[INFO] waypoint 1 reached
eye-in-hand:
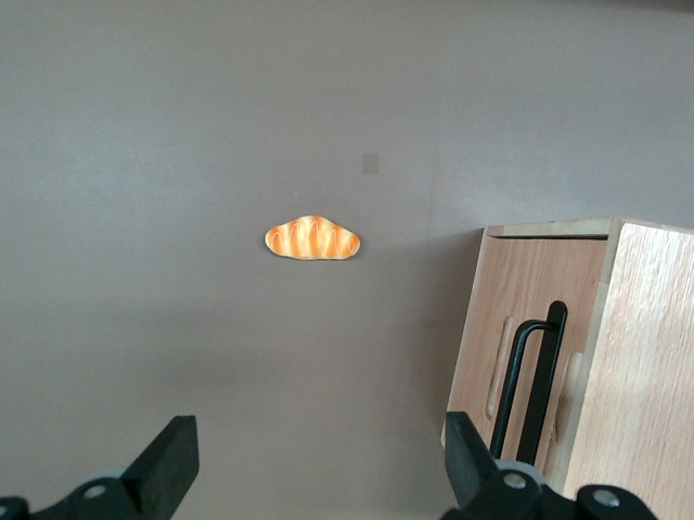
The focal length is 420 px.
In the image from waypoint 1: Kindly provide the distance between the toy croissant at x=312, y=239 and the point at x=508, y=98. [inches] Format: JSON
{"answer_in": 14.0}
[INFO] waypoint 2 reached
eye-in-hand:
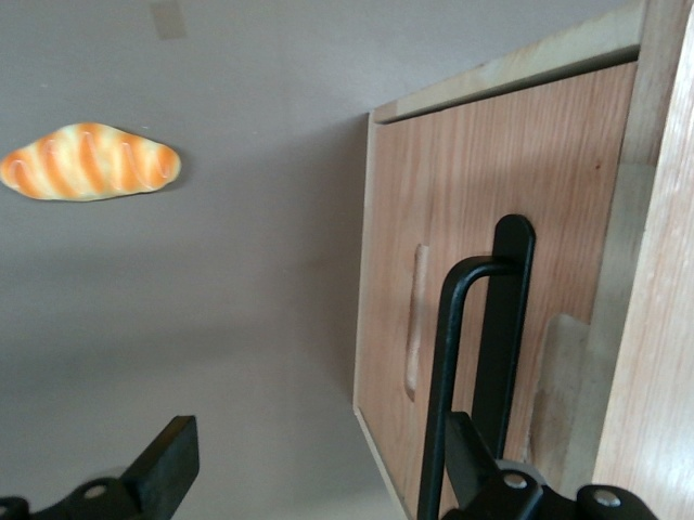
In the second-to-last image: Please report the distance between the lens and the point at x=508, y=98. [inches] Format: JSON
{"answer_in": 24.3}
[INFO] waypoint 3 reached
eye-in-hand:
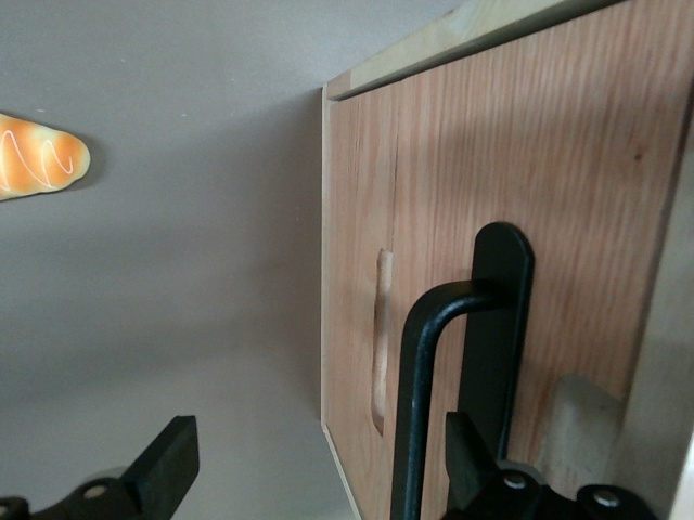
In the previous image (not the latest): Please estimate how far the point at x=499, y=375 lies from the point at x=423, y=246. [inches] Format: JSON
{"answer_in": 4.8}
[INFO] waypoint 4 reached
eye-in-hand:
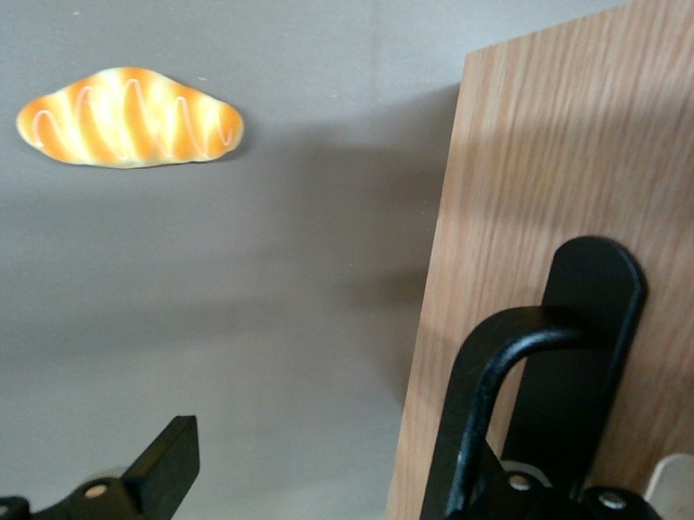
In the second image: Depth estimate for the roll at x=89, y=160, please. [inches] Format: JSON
{"answer_in": 13.4}
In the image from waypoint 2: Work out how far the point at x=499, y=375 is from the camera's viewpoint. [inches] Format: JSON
{"answer_in": 8.0}
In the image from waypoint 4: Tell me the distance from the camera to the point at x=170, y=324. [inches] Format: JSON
{"answer_in": 13.7}
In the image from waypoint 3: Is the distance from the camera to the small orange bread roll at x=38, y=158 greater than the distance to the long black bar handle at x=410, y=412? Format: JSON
{"answer": true}
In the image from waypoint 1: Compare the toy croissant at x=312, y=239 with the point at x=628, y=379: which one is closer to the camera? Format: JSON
{"answer": "point at x=628, y=379"}
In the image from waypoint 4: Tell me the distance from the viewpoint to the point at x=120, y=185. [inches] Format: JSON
{"answer_in": 12.1}
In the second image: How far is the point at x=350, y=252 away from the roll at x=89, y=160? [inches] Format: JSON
{"answer_in": 9.9}
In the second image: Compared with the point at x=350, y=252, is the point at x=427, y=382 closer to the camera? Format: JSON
{"answer": true}
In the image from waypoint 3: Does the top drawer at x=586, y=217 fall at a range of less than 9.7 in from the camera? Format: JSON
{"answer": true}
